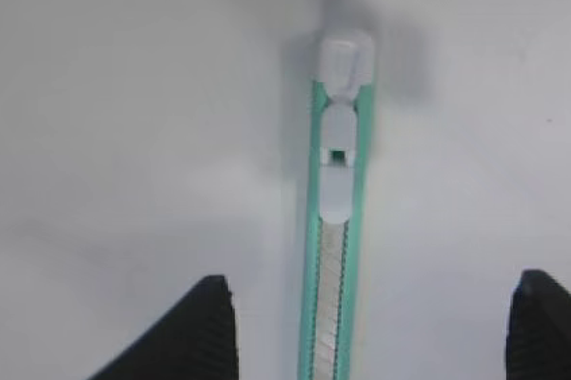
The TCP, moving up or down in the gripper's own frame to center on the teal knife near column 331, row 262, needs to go 3.4 cm down.
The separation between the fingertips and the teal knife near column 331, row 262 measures 7.1 cm.
